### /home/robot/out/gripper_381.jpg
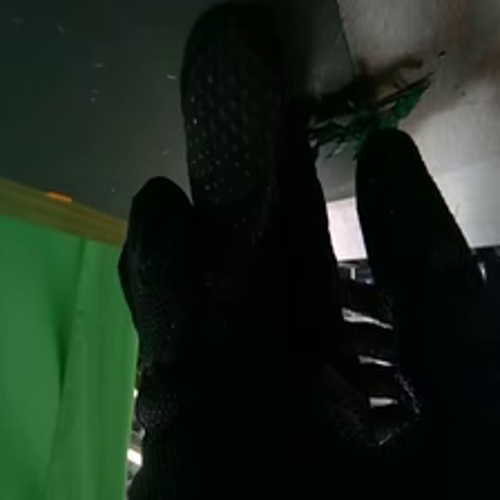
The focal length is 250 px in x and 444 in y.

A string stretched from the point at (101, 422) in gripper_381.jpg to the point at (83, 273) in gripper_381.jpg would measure 42 cm.
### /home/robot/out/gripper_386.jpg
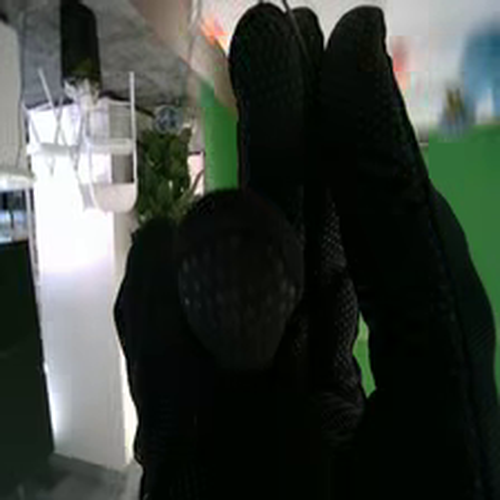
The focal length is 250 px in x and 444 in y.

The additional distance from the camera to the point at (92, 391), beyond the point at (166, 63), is 45 cm.
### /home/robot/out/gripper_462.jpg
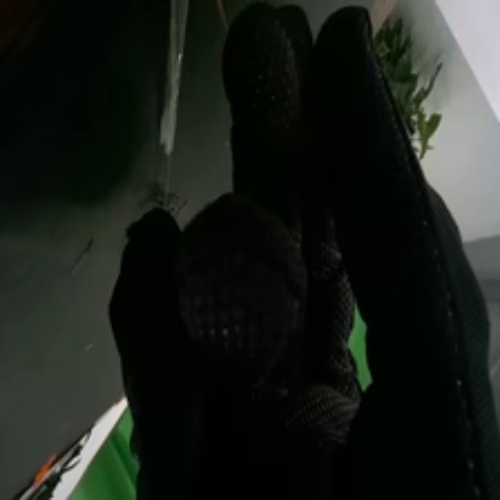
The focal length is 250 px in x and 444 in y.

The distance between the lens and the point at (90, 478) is 128 cm.
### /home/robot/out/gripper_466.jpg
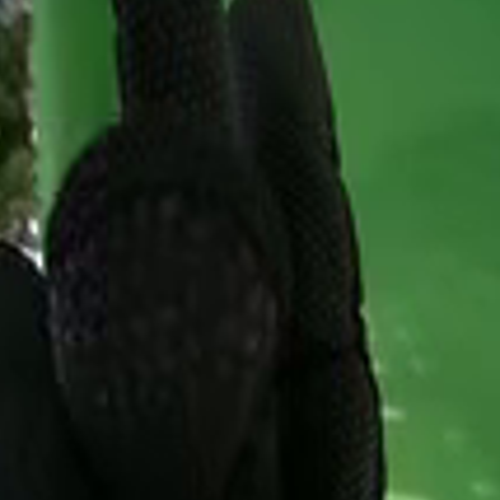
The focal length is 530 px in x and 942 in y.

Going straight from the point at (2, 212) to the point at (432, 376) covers 211 cm.
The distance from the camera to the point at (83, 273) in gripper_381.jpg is 118 cm.
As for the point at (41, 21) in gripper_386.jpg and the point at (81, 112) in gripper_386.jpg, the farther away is the point at (81, 112) in gripper_386.jpg.
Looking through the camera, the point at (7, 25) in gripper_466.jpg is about 250 cm away.
